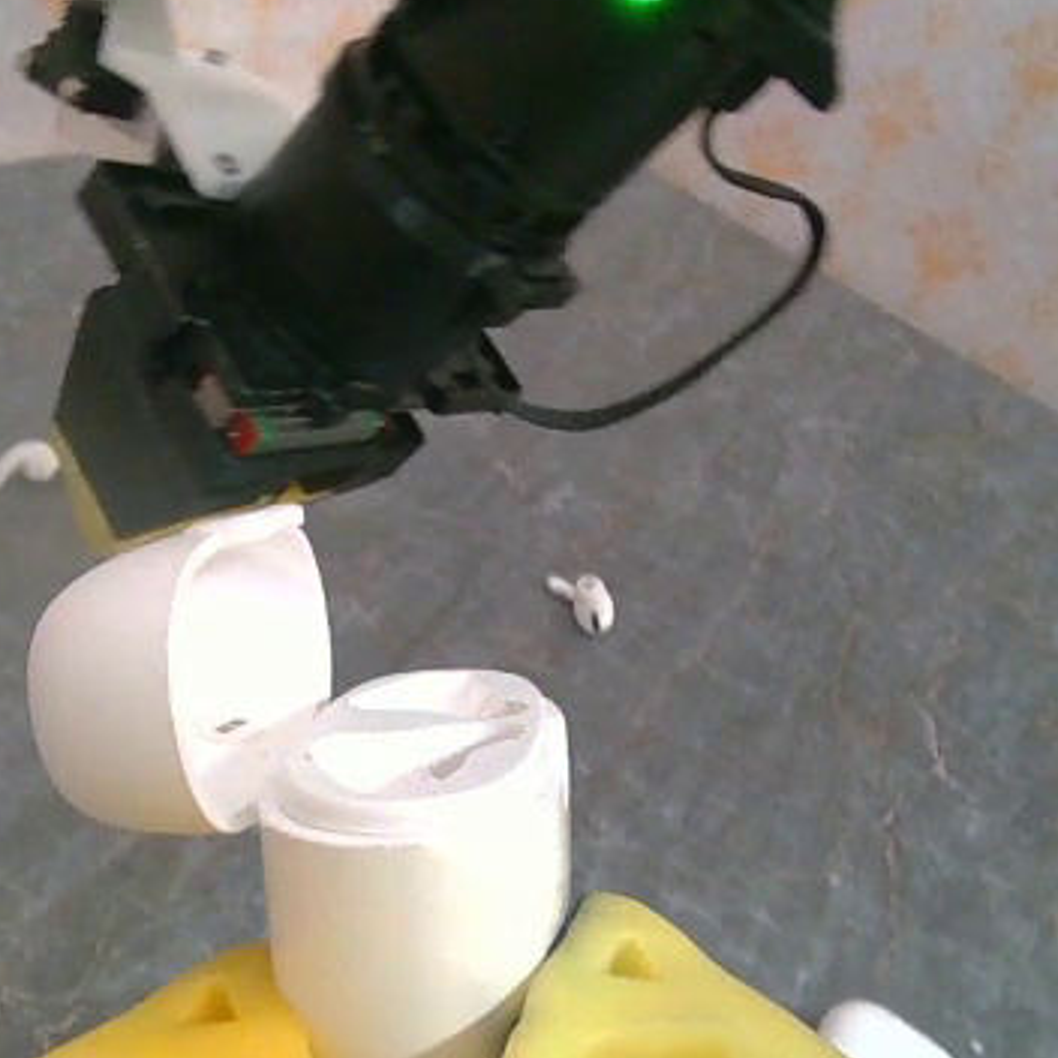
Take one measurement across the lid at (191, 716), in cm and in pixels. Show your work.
Physical size ≈ 2.0 cm
Endpoints: (151, 544), (219, 831)
Size in the image = √((219 − 151)² + (831 − 544)²) = 295 px
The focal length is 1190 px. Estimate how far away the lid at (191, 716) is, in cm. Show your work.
Depth = focal length × physical size / size in the image = 1190 × 2.0 / 295 = 8.1 cm
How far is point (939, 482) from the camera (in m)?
0.607
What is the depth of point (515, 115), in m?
0.207
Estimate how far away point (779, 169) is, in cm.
83.0
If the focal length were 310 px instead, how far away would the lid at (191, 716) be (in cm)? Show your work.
Depth = focal length × physical size / size in the image = 310 × 2.0 / 295 = 2.1 cm
